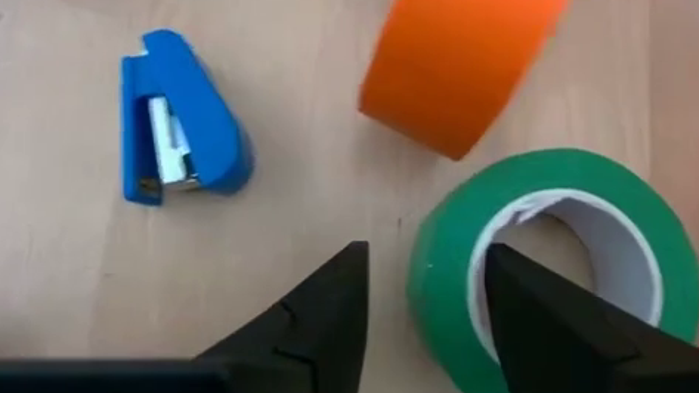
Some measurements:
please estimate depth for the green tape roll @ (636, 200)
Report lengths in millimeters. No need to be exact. 96 mm
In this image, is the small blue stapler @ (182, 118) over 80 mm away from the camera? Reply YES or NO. YES
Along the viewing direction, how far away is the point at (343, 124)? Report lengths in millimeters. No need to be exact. 123 mm
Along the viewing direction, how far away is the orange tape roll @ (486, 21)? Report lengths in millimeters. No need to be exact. 72 mm
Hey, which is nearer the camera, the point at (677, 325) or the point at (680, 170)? the point at (677, 325)
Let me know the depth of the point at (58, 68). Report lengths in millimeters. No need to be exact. 123 mm
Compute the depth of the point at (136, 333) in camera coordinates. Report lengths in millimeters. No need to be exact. 116 mm
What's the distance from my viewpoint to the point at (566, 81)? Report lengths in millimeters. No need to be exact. 125 mm
